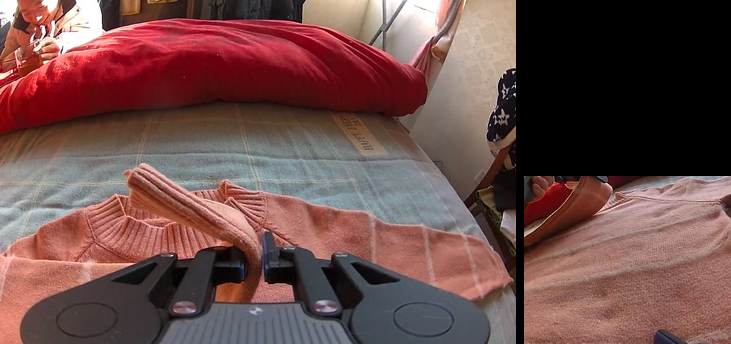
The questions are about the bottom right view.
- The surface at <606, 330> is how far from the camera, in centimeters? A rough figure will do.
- 17 cm
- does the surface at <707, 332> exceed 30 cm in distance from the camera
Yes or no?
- No
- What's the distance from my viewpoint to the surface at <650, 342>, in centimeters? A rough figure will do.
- 14 cm
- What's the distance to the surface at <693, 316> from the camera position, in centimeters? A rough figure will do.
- 15 cm
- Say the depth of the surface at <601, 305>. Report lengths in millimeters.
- 195 mm
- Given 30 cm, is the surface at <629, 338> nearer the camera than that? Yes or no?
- Yes
